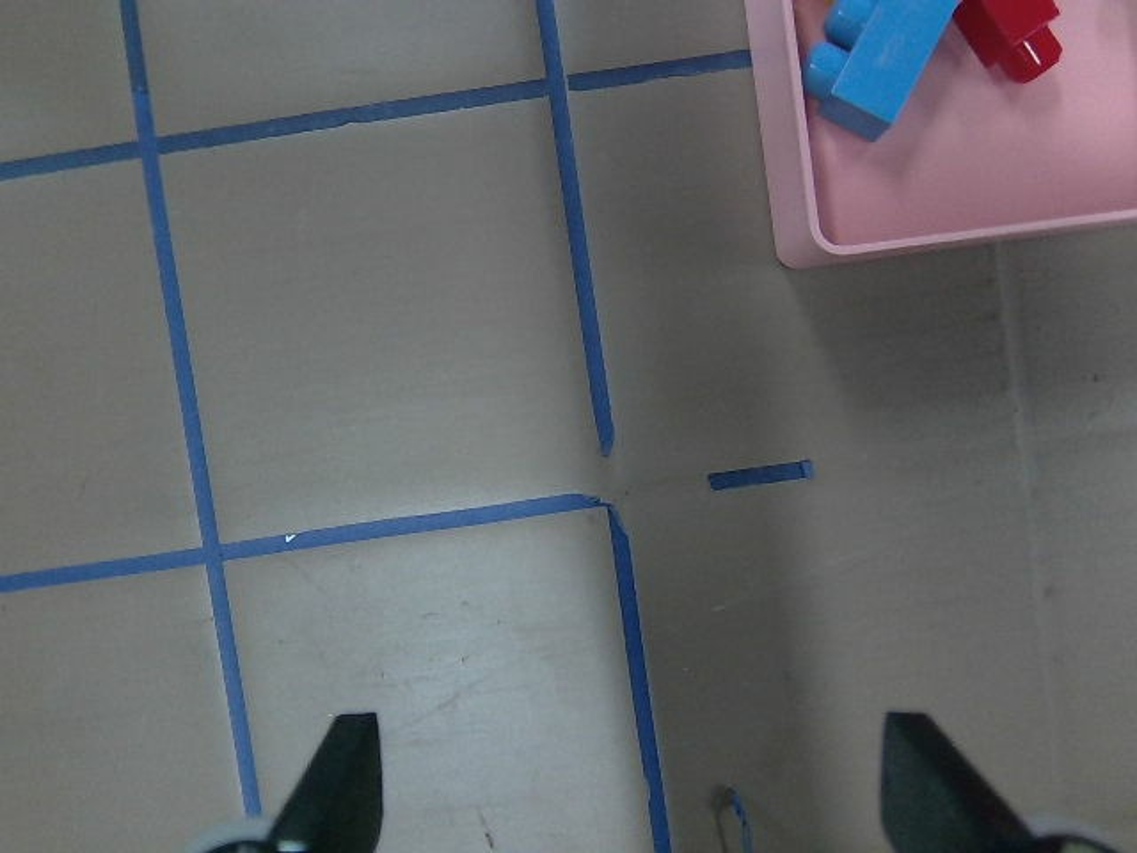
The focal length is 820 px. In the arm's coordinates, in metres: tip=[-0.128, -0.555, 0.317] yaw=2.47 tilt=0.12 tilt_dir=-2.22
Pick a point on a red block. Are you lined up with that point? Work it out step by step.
Red block: at (1008, 34)
Going straight down, the gripper lands at: (601, 530)
Offset right in the image: about 0.221 m
Offset up in the image: about 0.262 m
Image right, in the arm's axes = (cos(yaw), sin(yaw)) = (cos(2.47), sin(2.47)) = (-0.783, 0.622)
Image up, in the arm's axes = (-sin(yaw), cos(yaw)) = (-0.622, -0.783)
Move = offset right * image right + offset up * image up = 0.221 * (-0.783, 0.622) + 0.262 * (-0.622, -0.783) = (-0.336, -0.068) m
Target = tip + move = (-0.128, -0.555) + (-0.336, -0.068) = (-0.464, -0.623) m
Distance to move = sqrt((-0.336)^2 + (-0.068)^2) = 0.343 m
Lined up (within 0.02 m)? 0.343 >= 0.02, so no
